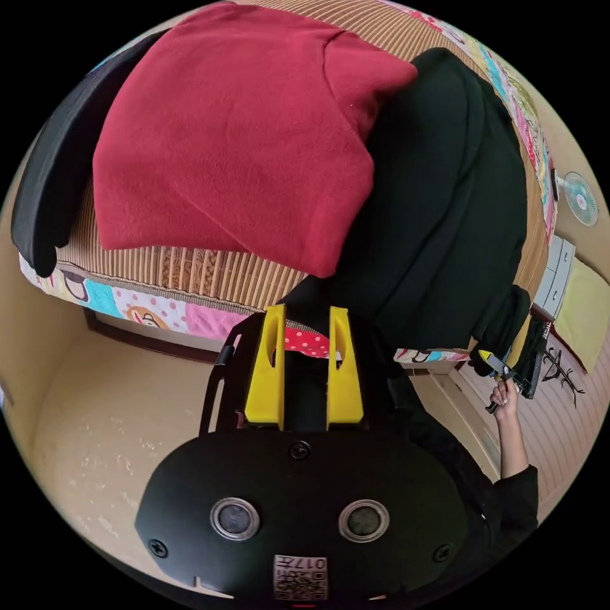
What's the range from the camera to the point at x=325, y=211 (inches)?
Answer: 4.0 in
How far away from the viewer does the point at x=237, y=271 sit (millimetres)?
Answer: 178 mm
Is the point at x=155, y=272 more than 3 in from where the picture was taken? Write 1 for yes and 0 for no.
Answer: 1
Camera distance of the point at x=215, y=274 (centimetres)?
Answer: 17.3 cm
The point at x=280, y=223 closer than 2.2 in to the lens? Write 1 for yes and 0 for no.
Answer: 0
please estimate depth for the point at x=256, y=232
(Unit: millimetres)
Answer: 109 mm
